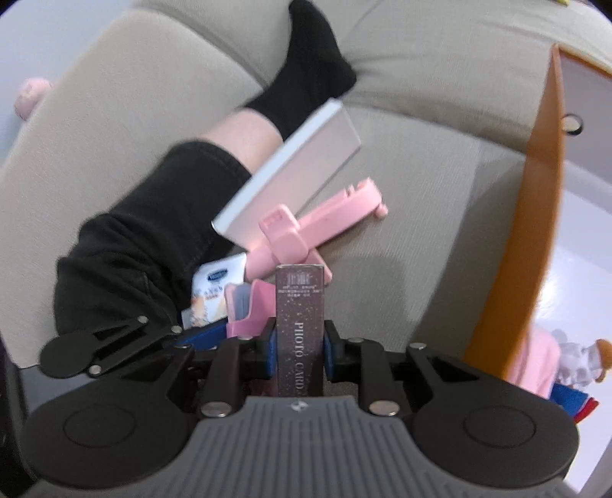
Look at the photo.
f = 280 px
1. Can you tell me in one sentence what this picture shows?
A black gripper holds a slim dark box above a pale grey sofa, with pink items, a white box, a person's leg and an open container of soft toys nearby.
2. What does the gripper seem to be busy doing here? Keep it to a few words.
Picking up a small box
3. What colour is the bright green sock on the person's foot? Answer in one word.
Black
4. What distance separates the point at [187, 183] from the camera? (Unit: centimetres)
24.0 cm
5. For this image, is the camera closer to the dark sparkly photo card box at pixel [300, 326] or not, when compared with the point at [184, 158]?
yes
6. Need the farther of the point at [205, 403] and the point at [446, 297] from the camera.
the point at [446, 297]
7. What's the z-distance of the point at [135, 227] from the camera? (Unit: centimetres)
21.3 cm
